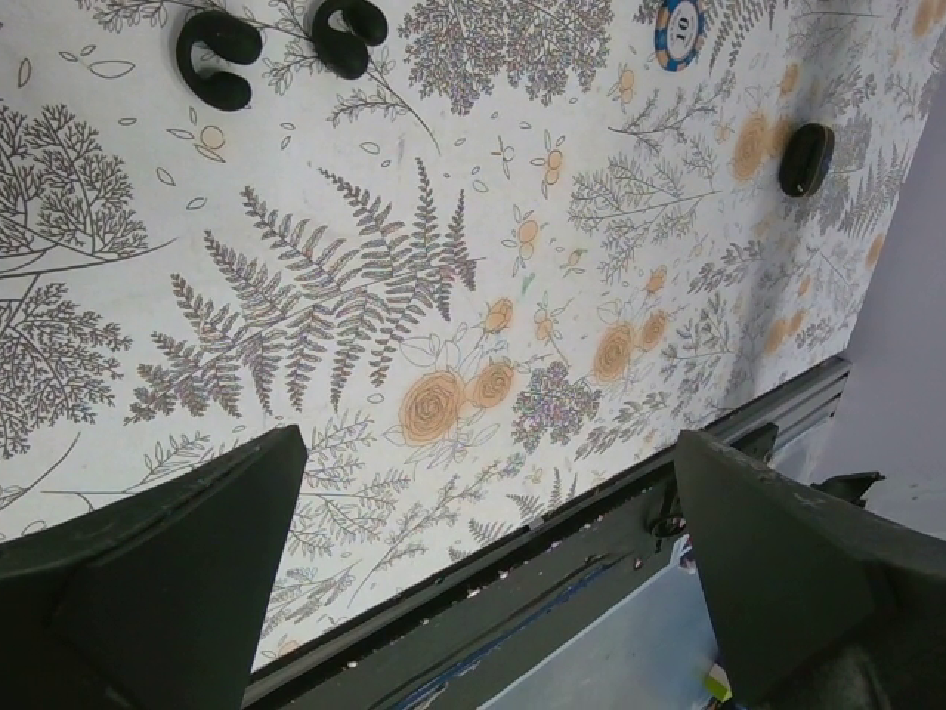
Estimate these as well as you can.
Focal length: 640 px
1. Left/right offset of the floral cloth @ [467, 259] with respect to the end effector?
left 1.1 cm
2. Give me the range from the camera to the floral cloth.
Options: 11.3 cm | 18.2 cm | 29.4 cm
29.4 cm
